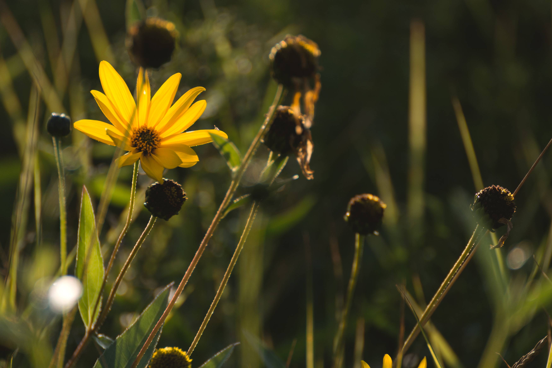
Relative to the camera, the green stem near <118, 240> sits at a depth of 0.183 m.
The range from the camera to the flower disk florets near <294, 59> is 0.207 m.
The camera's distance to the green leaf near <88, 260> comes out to 0.186 m.
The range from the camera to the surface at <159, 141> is 0.205 m.
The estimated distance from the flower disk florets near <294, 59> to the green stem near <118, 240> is 0.093 m.
